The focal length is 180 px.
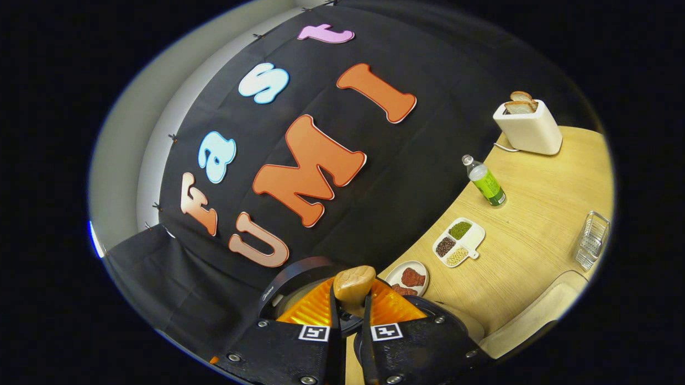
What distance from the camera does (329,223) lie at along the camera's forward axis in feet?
2.252

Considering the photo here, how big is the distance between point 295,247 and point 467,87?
3.714 ft

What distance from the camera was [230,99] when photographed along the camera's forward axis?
554mm

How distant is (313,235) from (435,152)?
0.616 meters

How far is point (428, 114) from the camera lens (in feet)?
1.807

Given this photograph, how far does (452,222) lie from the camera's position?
549mm

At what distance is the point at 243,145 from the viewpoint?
0.609 metres

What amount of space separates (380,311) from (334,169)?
57.4cm

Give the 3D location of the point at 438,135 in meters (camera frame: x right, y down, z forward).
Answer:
(0.364, -0.255, 0.570)

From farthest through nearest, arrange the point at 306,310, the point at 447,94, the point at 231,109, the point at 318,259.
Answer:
the point at 231,109 → the point at 447,94 → the point at 318,259 → the point at 306,310

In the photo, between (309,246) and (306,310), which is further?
(309,246)

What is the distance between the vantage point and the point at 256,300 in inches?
28.88

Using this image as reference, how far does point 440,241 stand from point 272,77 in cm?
96.6

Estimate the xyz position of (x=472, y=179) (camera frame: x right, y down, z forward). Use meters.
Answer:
(0.353, -0.044, 0.385)

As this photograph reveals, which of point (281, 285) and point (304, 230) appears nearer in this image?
point (281, 285)

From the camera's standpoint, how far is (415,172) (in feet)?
2.023

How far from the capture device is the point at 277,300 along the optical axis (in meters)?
0.191

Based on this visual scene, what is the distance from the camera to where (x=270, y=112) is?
1.878 feet

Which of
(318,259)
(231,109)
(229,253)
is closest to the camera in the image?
(318,259)

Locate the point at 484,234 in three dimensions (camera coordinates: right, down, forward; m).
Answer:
(0.403, 0.131, 0.364)

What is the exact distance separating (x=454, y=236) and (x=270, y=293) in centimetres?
54.8

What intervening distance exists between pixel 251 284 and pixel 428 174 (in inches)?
45.40

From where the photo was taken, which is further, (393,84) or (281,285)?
(393,84)
